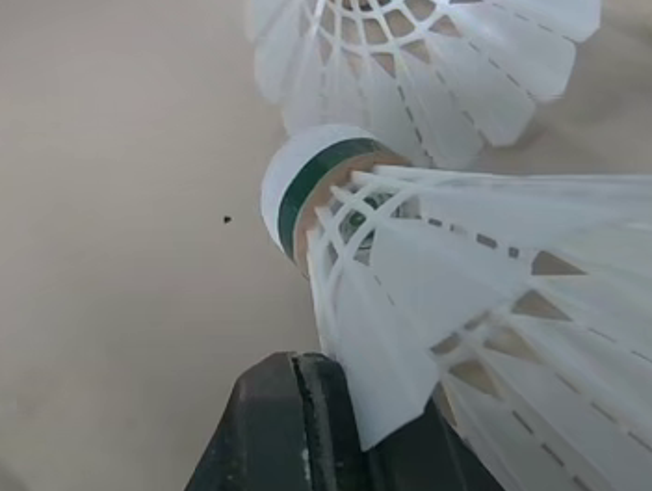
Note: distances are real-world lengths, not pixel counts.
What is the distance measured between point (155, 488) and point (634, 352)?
0.232ft

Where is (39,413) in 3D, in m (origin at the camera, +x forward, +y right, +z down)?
(0.116, -0.048, 0.028)

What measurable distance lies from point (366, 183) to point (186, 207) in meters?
0.048

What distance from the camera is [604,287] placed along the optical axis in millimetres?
102

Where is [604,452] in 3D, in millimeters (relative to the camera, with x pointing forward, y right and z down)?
(98, 37, 28)

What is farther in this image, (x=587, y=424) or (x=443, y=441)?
(x=587, y=424)

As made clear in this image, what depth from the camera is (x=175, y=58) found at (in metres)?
0.172

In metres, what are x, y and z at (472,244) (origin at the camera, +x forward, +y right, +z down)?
(0.088, 0.017, 0.000)

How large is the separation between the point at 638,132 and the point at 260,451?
99mm

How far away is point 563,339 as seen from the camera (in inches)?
4.04

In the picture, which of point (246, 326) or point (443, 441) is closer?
point (443, 441)

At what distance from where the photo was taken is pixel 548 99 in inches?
5.54

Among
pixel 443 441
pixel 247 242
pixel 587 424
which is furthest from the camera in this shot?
pixel 247 242

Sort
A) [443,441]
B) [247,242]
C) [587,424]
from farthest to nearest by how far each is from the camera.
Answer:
[247,242], [587,424], [443,441]

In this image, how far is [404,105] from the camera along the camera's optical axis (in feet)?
0.474

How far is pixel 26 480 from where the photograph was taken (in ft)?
0.358

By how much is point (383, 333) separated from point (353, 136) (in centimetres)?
4.9

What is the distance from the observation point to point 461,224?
0.303ft

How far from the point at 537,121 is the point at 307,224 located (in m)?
0.055

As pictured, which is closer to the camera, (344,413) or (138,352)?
(344,413)

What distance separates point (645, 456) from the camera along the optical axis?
9.7 cm

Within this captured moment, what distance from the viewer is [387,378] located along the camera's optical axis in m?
0.072

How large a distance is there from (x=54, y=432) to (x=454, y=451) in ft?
0.236
